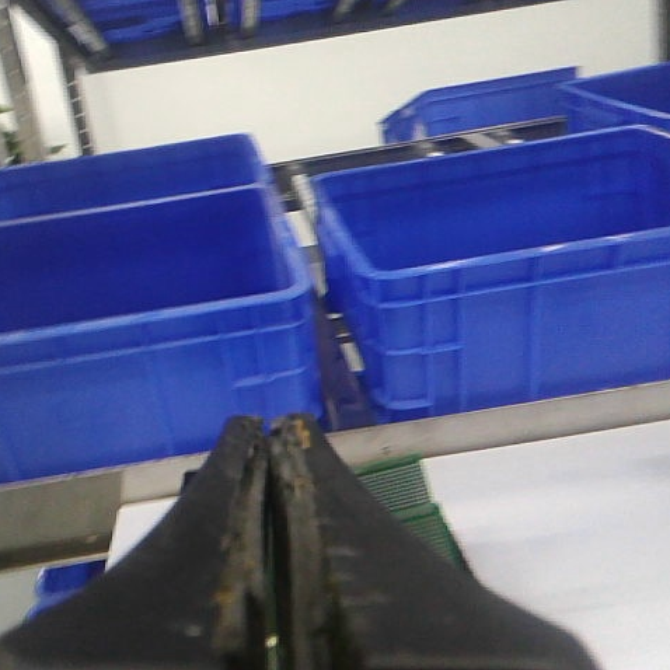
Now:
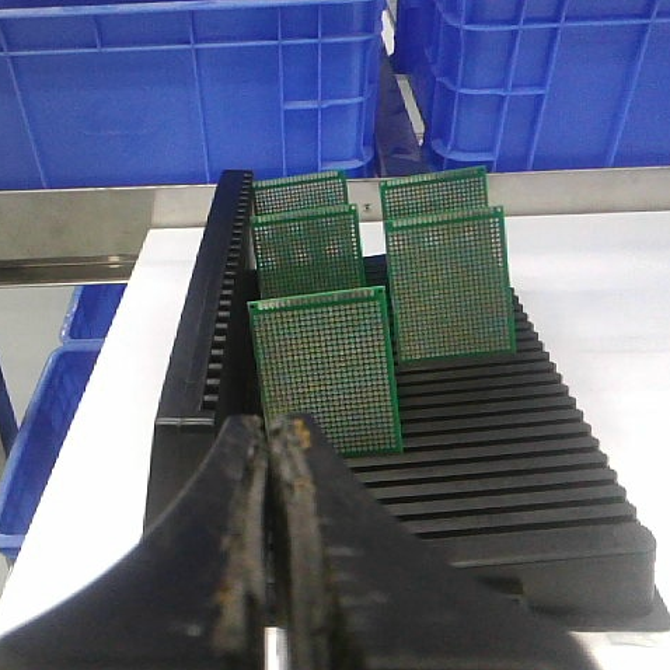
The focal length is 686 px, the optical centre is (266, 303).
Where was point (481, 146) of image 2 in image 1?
[416, 394]
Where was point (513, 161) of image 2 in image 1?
[448, 404]
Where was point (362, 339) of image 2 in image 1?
out of view
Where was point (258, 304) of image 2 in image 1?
hidden
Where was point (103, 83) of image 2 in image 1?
[66, 386]
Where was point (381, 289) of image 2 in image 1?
hidden
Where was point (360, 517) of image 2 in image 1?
on the gripper
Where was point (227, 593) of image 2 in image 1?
on the gripper
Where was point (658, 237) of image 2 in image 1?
[589, 465]
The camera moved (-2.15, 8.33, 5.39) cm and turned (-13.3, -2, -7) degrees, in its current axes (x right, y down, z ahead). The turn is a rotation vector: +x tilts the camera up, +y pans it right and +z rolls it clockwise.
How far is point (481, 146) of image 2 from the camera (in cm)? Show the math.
In image 1: (416, 394)
Lens distortion: small
Without the rotation = (416, 394) rotated by (13.3, 2, 7) degrees = (438, 254)
Parallax in y = 254 - 146 = 108 px
Pixels from centre = 254 - 303 = -49 px
Depth = (focal length * move down - pixels from centre * move ahead) / parallax = (686 * 8.33 - (-49) * 5.39) / 108 = (5714.38 - (-264.11)) / 108 = 5978.49 / 108 = 55.4 cm
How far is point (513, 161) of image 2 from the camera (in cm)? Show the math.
In image 1: (448, 404)
Lens distortion: small
Without the rotation = (448, 404) rotated by (13.3, 2, 7) degrees = (468, 267)
Parallax in y = 267 - 161 = 106 px
Pixels from centre = 267 - 303 = -36 px
Depth = (focal length * move down - pixels from centre * move ahead) / parallax = (686 * 8.33 - (-36) * 5.39) / 106 = (5714.38 - (-194.04)) / 106 = 5908.42 / 106 = 55.7 cm
